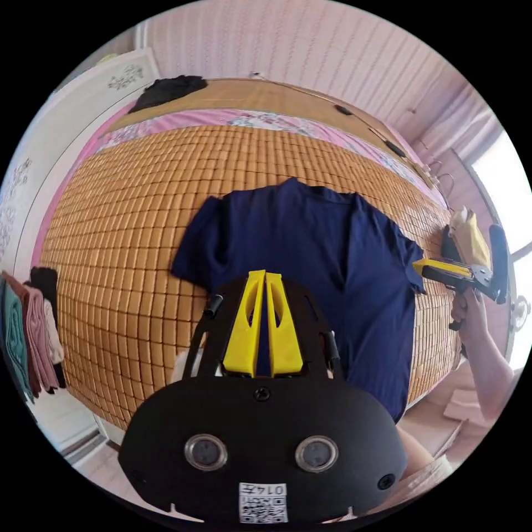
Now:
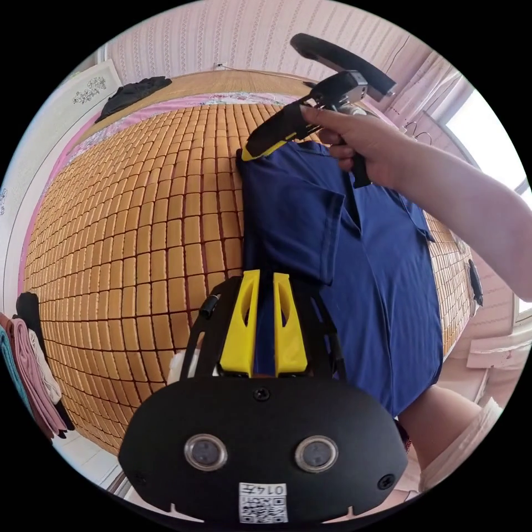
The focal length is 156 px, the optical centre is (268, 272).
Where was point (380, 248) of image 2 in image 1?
[361, 300]
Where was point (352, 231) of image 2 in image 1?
[336, 283]
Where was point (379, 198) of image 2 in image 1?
[376, 249]
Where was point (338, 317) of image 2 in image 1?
hidden
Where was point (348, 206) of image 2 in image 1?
[341, 257]
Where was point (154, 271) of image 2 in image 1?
[167, 289]
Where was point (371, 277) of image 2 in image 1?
[343, 325]
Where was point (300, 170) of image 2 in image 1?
[303, 218]
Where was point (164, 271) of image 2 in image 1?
[175, 291]
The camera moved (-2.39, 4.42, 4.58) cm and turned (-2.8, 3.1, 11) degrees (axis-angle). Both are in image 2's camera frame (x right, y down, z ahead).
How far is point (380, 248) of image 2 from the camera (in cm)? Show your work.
Match in image 1: (361, 300)
Lens distortion: too large to triangulate
Depth ≈ 21.3 cm
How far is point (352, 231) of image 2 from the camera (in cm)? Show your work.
Match in image 1: (336, 283)
Lens distortion: too large to triangulate
Depth ≈ 20.9 cm
